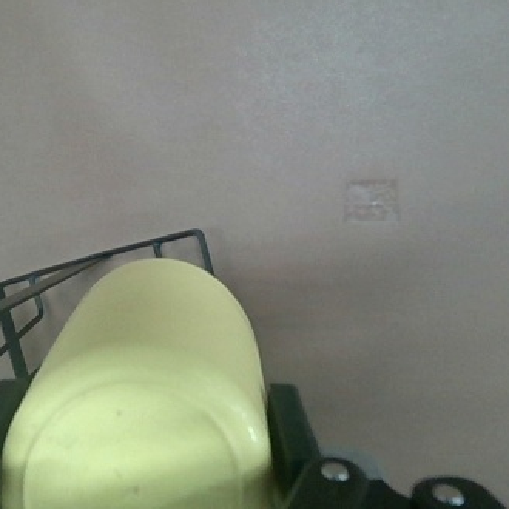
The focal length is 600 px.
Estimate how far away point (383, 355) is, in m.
0.332
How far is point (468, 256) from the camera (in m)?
0.323
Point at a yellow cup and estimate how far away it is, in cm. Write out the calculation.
Location: (136, 457)
Edges: (19, 410), (264, 410)
Span in the image = 264 - 19 = 245 px
Actual span: about 5.0 cm
Distance from the camera = focal length * actual span / span in the image = 600 * 5.0 / 245 = 12.2 cm
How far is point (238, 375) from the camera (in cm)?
12.7
